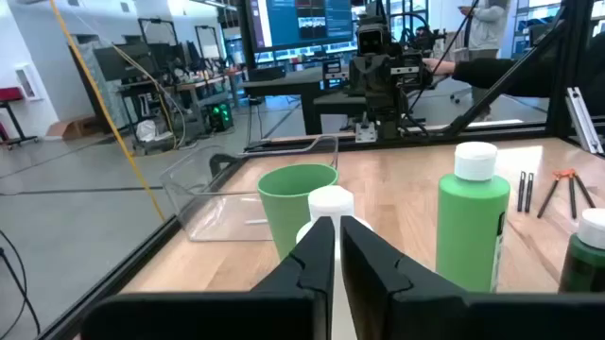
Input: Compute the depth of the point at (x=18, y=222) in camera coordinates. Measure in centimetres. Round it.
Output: 259 centimetres
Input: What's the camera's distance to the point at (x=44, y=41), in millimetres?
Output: 4876 millimetres
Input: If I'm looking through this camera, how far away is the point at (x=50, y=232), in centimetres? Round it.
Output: 234 centimetres
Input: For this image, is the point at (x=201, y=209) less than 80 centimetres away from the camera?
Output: Yes
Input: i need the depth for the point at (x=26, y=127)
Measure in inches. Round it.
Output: 205 inches
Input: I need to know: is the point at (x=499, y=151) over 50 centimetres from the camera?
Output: Yes
